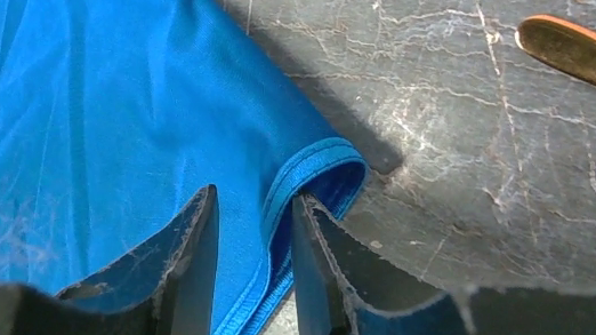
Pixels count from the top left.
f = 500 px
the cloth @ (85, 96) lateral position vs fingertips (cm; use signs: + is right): -8.2
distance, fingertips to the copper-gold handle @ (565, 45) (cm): 9.2
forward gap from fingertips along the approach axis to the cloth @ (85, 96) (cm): 8.5
